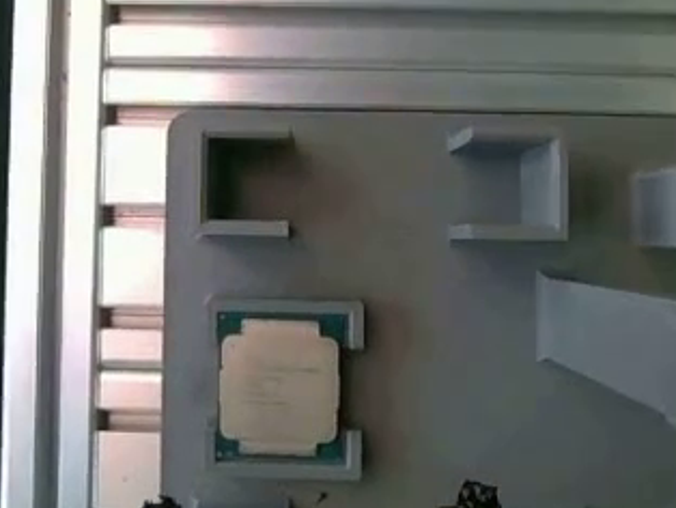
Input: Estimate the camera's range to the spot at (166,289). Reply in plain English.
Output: Estimated at 32.5 cm.
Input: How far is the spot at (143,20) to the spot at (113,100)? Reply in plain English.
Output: Roughly 3.4 cm.
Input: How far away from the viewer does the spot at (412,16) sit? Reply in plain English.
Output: Roughly 33.4 cm from the viewpoint.
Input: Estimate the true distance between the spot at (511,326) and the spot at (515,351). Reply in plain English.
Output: Best guess: 1.0 cm.
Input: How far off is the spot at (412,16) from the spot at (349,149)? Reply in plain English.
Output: Looks like 5.9 cm.
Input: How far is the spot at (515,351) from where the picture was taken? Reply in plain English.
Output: Looks like 33.3 cm.
